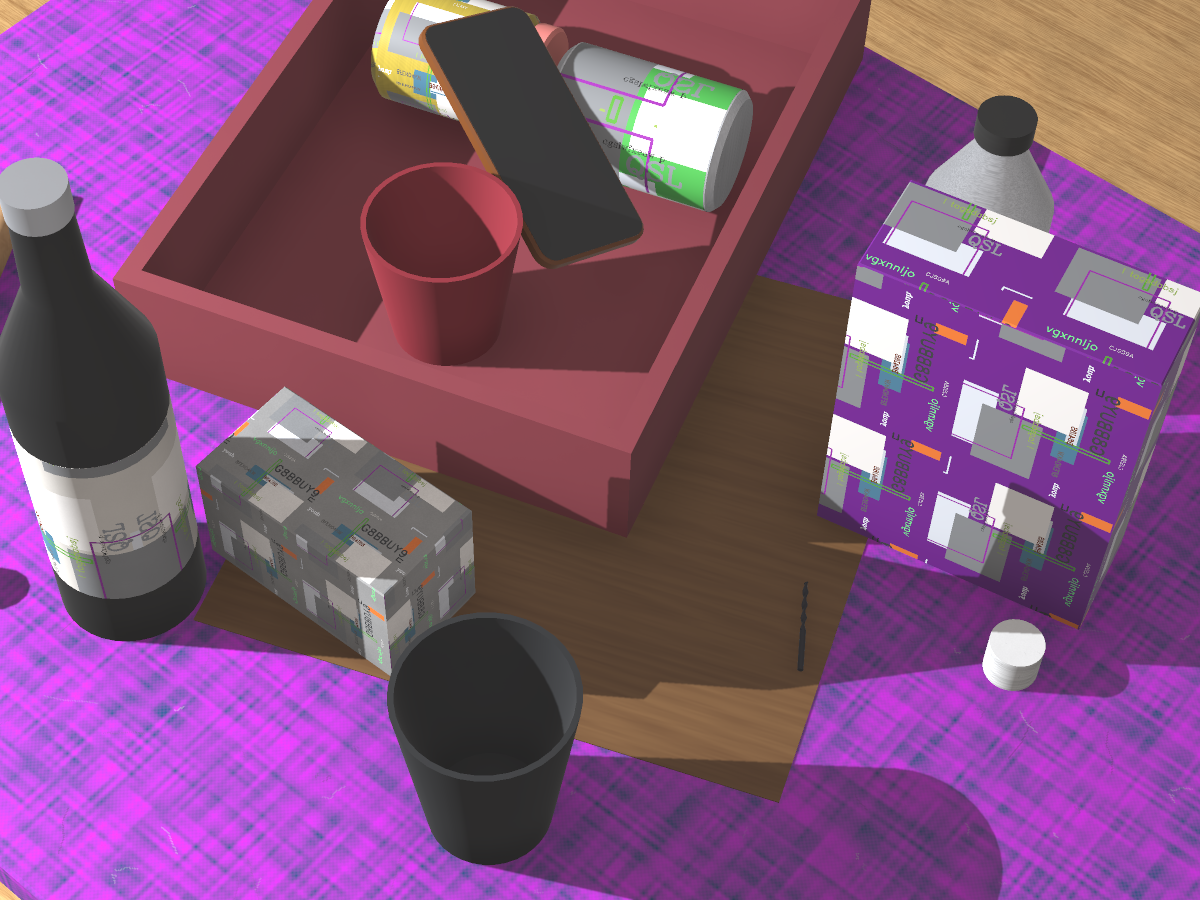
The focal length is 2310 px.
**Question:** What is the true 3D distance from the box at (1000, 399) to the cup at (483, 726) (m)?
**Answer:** roughly 0.30 m

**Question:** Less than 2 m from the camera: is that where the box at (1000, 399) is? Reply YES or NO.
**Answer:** YES

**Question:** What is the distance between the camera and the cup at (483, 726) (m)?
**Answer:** roughly 1.14 m

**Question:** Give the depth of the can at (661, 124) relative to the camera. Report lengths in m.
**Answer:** roughly 1.33 m

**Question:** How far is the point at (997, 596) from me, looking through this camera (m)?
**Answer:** roughly 1.22 m

